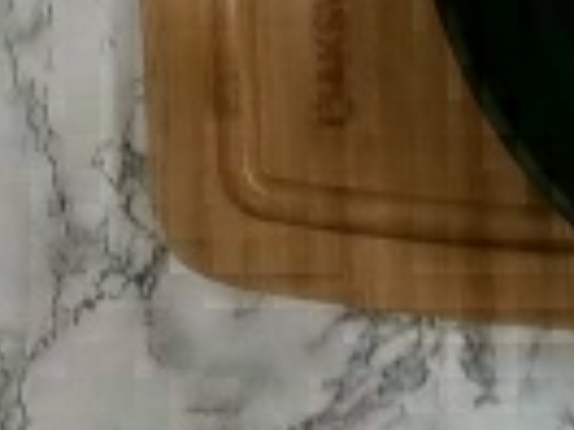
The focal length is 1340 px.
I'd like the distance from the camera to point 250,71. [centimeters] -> 27.8 centimeters.
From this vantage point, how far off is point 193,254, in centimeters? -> 28.0 centimeters.
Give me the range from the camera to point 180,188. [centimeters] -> 28.0 centimeters.
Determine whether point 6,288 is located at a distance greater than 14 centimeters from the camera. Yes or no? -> Yes.
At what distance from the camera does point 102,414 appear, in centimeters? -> 30.3 centimeters.
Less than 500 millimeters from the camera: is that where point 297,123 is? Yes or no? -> Yes.
